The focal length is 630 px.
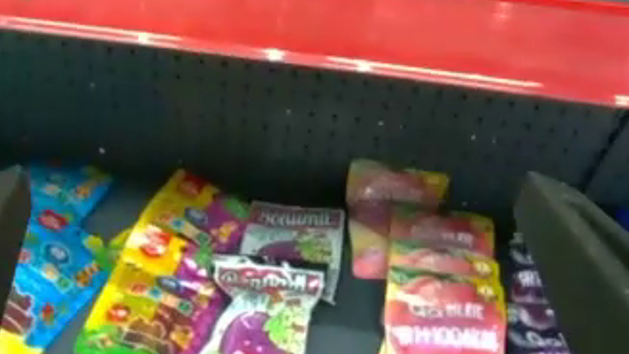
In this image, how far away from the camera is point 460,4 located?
270mm

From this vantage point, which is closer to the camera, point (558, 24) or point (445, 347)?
point (558, 24)

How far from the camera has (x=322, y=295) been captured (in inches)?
24.66

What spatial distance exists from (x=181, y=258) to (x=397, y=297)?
0.703ft

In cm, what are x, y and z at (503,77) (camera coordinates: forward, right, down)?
(27.8, 7.6, -4.0)

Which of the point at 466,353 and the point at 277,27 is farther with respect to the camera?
the point at 466,353

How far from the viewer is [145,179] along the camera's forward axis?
72.4 centimetres

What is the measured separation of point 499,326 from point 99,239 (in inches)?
15.89

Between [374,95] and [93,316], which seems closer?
[93,316]

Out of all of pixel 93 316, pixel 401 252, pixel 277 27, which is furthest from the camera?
pixel 401 252

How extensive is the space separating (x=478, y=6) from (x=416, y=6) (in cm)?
2.4

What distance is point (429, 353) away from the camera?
0.589 meters

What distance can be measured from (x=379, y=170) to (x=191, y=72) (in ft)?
0.770

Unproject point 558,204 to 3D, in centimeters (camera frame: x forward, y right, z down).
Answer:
(12.3, 4.4, 0.6)

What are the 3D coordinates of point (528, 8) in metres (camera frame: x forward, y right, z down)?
(0.272, 0.083, -0.066)

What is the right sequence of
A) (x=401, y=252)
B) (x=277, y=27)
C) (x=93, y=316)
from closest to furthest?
(x=277, y=27)
(x=93, y=316)
(x=401, y=252)

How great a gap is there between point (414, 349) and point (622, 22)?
1.268 feet

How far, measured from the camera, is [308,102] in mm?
677

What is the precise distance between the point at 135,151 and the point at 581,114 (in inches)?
18.53

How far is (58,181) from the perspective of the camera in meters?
0.675

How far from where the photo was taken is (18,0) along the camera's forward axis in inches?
10.44

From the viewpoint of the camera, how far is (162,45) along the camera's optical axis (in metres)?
0.271

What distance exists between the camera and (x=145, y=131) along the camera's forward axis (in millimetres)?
709
